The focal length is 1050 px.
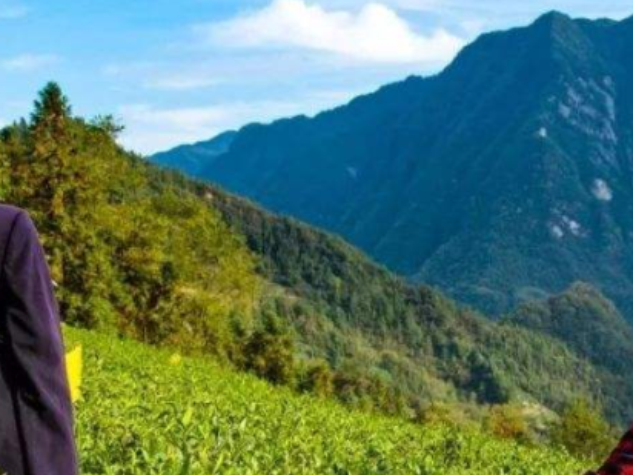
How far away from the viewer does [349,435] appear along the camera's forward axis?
1105 centimetres

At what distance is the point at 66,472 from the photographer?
3.52 meters

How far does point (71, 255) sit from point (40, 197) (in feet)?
11.2

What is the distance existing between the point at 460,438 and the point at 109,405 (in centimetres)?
726

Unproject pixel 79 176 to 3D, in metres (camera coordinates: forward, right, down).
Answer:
(47.99, -10.78, -2.76)

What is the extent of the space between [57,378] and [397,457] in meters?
5.77

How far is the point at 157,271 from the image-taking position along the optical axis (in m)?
52.0

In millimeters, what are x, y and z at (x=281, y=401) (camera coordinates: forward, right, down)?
(15714, -522, 2478)

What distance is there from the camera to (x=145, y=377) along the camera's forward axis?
1507cm

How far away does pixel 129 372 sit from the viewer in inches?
607

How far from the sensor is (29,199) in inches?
1852

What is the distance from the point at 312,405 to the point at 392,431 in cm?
366

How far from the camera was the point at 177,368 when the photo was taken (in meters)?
19.6

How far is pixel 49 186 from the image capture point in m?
47.3

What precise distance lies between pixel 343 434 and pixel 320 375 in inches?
1824

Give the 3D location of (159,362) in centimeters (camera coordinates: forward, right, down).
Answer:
(2113, -319, 252)

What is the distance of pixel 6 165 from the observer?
4590 centimetres

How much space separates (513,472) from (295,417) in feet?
8.92
